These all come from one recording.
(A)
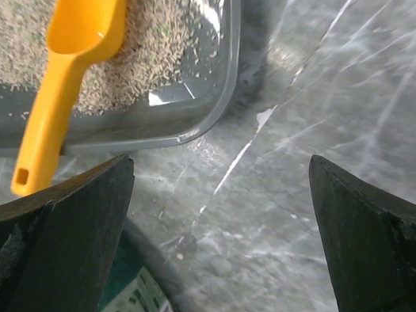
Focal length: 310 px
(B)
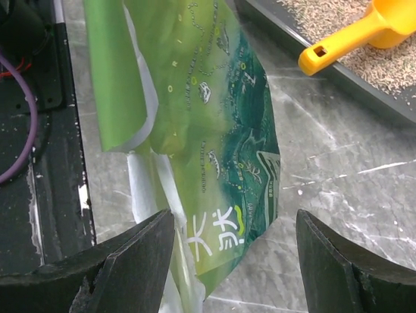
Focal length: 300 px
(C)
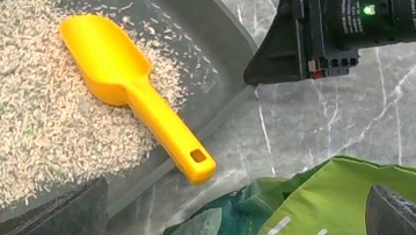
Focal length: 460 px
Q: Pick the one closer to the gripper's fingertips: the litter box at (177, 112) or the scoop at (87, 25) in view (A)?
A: litter box
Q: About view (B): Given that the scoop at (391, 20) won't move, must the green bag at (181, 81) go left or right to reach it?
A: right
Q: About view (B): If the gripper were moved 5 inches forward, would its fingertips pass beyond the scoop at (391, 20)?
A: no
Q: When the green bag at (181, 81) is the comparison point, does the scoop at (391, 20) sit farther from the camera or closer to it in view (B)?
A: farther
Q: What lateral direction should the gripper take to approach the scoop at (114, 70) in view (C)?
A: left
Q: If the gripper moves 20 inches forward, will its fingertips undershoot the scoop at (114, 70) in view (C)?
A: no
